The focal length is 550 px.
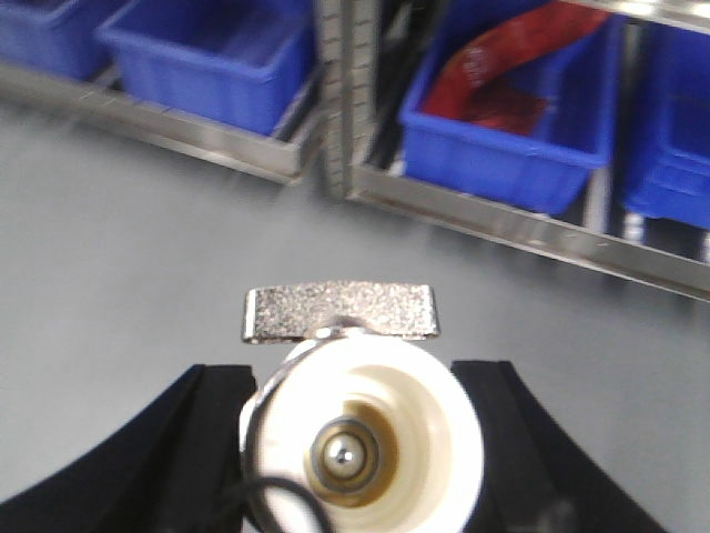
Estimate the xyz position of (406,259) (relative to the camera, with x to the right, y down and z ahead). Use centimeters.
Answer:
(15.6, 4.2, 132.2)

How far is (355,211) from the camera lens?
140.8 cm

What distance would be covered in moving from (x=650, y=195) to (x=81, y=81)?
1.265 metres

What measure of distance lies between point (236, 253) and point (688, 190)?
0.974 m

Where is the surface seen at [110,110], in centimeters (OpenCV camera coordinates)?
(-54.9, -31.2, 130.6)

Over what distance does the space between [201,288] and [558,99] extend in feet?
3.200

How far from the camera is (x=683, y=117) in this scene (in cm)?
120.4

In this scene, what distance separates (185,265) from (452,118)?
2.406ft

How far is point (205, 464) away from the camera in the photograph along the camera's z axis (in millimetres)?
100

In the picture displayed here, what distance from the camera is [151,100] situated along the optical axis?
1276mm

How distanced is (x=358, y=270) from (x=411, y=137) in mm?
380

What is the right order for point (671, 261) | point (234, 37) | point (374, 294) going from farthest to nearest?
point (234, 37), point (671, 261), point (374, 294)

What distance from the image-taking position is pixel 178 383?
0.123m

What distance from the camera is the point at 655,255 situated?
41.44 inches

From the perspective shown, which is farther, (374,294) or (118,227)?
(118,227)

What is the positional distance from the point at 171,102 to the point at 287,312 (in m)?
1.141

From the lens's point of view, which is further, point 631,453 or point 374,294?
point 631,453

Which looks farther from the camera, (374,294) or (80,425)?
(80,425)

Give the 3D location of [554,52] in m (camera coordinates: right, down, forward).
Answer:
(0.517, -0.462, 1.346)

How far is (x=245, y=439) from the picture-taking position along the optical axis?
0.355 feet

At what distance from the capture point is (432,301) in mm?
236

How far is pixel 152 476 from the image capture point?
9.3 cm

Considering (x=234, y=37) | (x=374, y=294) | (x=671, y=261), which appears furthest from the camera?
(x=234, y=37)
